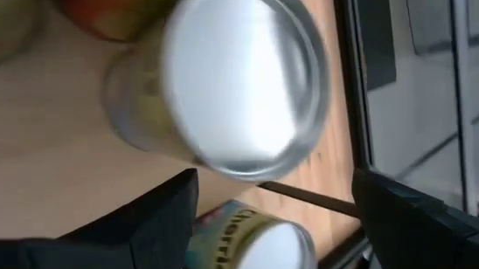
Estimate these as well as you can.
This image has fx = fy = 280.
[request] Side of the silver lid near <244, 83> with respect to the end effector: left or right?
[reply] Left
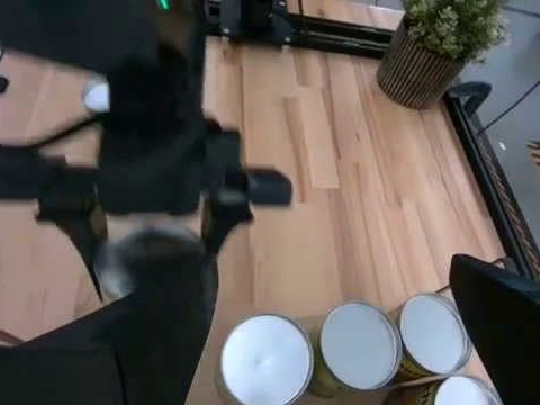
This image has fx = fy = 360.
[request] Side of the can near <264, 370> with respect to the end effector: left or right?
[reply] Left
